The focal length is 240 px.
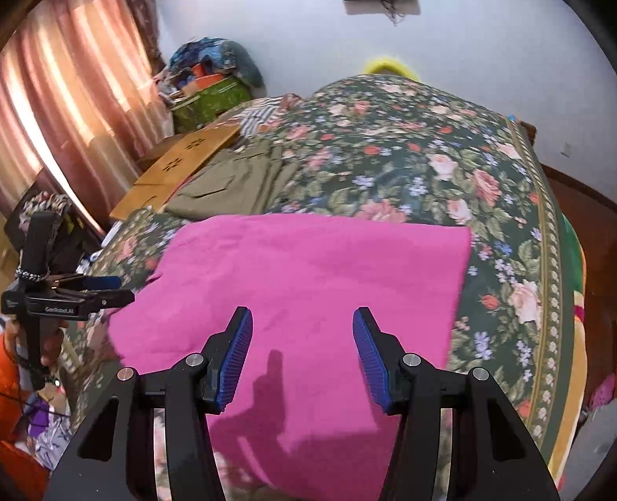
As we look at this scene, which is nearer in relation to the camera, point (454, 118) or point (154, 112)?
point (454, 118)

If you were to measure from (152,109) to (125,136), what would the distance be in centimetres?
29.4

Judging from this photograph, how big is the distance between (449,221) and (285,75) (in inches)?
63.48

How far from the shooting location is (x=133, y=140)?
1244 millimetres

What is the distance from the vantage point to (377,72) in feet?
3.598

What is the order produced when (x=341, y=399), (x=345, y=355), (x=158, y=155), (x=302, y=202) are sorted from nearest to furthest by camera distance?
(x=341, y=399), (x=345, y=355), (x=302, y=202), (x=158, y=155)

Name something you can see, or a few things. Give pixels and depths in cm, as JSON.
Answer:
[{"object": "floral bedspread", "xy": [426, 152], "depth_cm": 29.6}]

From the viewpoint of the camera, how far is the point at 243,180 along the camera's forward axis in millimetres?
380

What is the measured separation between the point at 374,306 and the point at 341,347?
0.149ft

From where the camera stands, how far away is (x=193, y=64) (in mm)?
1163

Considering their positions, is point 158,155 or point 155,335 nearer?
point 155,335

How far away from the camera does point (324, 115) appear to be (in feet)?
1.791

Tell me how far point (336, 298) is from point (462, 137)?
0.368 meters

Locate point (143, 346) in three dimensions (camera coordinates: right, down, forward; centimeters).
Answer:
(-13.4, 7.8, 15.3)

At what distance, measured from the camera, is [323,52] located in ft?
3.662

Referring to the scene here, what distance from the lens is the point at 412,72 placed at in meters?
1.009

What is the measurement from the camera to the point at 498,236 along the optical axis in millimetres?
233

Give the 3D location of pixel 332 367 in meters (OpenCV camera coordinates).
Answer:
(0.016, 0.075, 0.143)
